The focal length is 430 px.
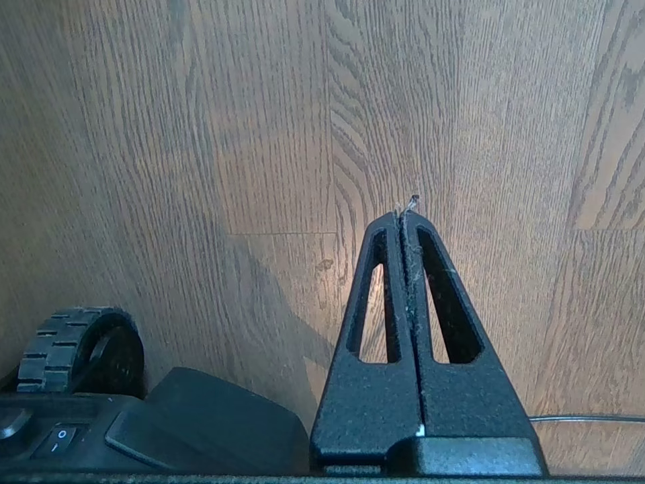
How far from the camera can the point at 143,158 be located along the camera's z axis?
18.41 inches

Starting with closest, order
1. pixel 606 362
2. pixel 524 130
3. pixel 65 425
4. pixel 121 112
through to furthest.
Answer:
pixel 65 425 → pixel 524 130 → pixel 121 112 → pixel 606 362

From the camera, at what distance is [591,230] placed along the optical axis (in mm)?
432

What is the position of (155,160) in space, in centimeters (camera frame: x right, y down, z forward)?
(-17.2, -8.4, 46.8)

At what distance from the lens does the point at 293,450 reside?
1.598ft

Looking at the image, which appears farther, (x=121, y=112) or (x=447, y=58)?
(x=121, y=112)

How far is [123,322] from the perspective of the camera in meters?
0.523

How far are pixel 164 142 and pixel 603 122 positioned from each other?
0.434 metres

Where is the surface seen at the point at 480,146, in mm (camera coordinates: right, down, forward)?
(156, -94, 415)

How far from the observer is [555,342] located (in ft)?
1.608

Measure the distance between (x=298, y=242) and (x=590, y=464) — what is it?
1.667 feet

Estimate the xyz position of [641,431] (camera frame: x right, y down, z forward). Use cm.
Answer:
(42.5, 25.4, 53.2)

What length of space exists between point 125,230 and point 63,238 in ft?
0.246

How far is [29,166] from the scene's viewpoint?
1.596ft

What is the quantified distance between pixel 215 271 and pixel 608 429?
54.6 cm

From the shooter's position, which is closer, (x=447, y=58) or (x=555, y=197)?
(x=447, y=58)

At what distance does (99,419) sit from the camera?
1.178 feet

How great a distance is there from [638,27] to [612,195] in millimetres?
156

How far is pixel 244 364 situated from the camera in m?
0.564

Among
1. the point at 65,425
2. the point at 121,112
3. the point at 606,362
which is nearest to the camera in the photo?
the point at 65,425

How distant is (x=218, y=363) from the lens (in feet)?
1.867

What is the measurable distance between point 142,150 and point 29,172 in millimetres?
130

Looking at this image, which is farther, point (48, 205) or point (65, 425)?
point (48, 205)
